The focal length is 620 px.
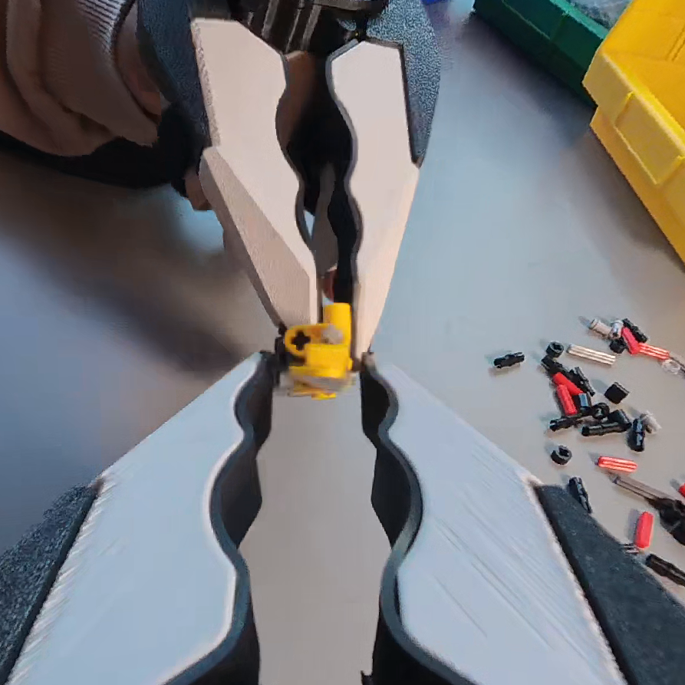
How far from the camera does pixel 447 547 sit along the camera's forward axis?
8.1 centimetres

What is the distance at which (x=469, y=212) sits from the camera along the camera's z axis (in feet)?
1.255

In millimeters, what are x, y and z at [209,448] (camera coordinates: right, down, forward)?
(-22, 18, 100)

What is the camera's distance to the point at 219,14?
0.190m

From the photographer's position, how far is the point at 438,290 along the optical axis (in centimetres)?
32.4

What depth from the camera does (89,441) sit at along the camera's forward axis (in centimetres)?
21.5

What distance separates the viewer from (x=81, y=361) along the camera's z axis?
0.240m

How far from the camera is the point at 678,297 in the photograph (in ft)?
1.208

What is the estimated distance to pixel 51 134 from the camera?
1.033 feet

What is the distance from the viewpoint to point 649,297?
36.2cm
